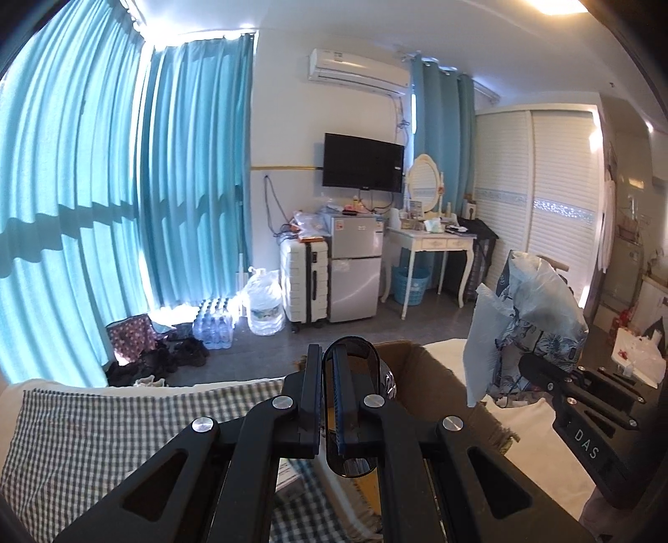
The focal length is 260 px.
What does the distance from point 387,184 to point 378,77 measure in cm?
96.7

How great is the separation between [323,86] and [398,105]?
698 mm

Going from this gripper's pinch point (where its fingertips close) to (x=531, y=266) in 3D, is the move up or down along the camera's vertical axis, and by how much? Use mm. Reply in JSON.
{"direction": "up", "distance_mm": 47}

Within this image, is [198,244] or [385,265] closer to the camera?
[198,244]

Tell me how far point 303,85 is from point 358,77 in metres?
0.450

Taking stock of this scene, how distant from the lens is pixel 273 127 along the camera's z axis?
5.485 ft

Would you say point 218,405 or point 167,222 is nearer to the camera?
point 218,405

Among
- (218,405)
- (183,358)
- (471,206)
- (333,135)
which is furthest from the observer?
(471,206)

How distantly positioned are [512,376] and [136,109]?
92.53 inches

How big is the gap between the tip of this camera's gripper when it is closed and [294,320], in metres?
1.729

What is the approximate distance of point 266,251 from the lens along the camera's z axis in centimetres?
200.4

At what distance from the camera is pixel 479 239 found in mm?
2054

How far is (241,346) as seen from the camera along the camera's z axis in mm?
1651

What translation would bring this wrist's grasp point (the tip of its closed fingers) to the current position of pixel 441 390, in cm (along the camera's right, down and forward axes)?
(20.1, 14.3, 25.2)

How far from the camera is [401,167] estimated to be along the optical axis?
1987mm

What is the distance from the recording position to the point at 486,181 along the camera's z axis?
6.962ft

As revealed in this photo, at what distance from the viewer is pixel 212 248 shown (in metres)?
1.913

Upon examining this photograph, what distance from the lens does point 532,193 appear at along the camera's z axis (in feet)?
5.294

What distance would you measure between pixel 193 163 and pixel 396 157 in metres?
1.660

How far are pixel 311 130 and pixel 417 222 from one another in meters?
1.144

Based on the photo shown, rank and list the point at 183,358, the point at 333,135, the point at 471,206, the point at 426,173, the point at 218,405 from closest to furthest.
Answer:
1. the point at 218,405
2. the point at 183,358
3. the point at 333,135
4. the point at 426,173
5. the point at 471,206

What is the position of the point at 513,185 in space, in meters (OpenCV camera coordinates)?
(1.796, -0.959, 1.809)

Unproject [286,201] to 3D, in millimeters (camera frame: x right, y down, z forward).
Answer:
(-287, -654, 1911)

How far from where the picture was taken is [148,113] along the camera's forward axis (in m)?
1.314

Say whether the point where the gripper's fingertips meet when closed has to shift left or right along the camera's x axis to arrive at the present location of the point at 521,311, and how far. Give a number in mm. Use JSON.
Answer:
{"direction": "right", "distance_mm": 118}

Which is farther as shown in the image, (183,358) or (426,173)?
(426,173)

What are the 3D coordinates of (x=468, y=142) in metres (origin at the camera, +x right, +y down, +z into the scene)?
(1.500, -1.487, 2.049)
